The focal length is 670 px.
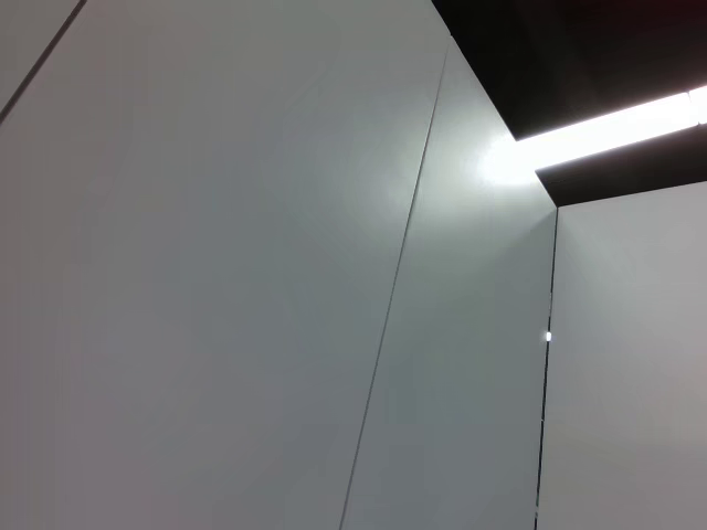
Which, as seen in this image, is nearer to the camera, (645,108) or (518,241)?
(518,241)

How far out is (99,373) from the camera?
0.441 m

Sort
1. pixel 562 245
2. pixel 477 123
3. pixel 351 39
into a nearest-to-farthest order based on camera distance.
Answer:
pixel 351 39 → pixel 477 123 → pixel 562 245

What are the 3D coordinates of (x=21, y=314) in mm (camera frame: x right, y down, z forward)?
(-194, 28, 406)

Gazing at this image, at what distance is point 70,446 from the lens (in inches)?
16.47

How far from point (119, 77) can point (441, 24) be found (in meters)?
0.552

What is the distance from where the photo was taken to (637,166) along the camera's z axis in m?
3.075

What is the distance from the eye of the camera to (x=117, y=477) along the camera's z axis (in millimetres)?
440

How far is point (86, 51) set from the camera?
466 mm

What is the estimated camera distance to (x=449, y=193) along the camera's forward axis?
86.1 cm

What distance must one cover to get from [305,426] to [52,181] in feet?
0.951

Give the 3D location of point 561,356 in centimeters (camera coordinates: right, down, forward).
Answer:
(32.7, 13.4, 102.7)

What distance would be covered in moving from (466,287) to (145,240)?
48.7 centimetres

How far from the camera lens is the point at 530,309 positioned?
1023 mm

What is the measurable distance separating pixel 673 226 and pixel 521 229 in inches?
8.74

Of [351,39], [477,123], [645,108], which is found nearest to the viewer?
[351,39]

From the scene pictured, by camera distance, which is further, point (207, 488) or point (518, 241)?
point (518, 241)

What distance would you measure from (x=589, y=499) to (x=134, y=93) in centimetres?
73.9

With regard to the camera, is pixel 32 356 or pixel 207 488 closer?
pixel 32 356

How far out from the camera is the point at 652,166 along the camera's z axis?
3040mm

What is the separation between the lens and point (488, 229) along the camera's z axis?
3.091 ft

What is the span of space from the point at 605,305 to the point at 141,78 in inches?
30.82

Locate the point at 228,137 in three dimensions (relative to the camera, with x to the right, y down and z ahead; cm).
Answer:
(-9.8, -10.9, 56.0)
